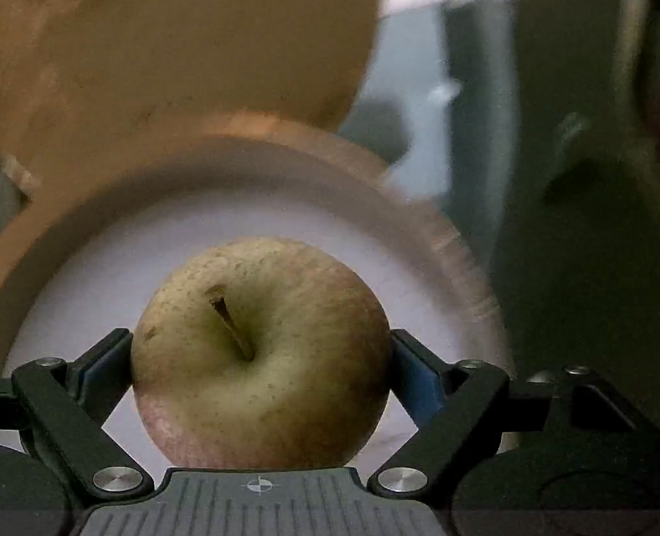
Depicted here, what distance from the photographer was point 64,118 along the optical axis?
328 millimetres

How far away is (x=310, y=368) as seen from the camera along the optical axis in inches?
4.22

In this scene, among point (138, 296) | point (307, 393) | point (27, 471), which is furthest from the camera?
point (138, 296)

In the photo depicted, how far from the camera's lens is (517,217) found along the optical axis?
1.039 ft

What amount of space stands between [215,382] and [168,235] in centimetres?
24.2

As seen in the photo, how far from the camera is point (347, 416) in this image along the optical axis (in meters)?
0.11

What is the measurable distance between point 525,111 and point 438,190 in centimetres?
10.9

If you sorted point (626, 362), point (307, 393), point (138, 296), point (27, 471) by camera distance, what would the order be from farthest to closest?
1. point (138, 296)
2. point (626, 362)
3. point (307, 393)
4. point (27, 471)

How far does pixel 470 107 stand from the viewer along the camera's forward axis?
0.35 m

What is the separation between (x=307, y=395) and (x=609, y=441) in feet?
0.21

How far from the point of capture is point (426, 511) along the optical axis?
0.06 metres

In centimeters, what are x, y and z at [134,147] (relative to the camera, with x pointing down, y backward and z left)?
(-7.7, -28.4, 12.3)

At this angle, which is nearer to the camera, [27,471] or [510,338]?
[27,471]

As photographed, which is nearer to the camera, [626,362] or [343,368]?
[343,368]

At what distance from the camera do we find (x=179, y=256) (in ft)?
1.05

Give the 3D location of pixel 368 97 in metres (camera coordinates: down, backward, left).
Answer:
(-0.136, -0.374, -0.033)

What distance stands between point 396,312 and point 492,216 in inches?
4.10

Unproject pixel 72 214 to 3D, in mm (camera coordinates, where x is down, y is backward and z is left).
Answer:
(-36, -302, 177)

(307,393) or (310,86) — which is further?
(310,86)

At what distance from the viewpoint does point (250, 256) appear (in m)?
0.12

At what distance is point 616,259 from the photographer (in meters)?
0.30

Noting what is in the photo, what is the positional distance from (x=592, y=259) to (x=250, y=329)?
0.27 metres

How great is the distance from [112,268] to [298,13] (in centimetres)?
22.4
